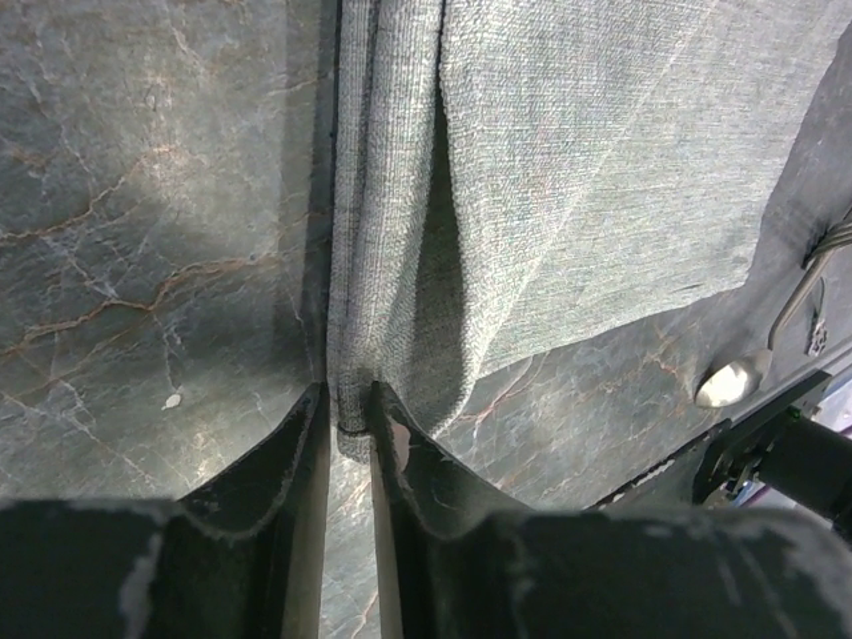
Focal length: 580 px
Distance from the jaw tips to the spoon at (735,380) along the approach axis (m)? about 0.106 meters
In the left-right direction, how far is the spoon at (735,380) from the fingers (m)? right: 0.228 meters
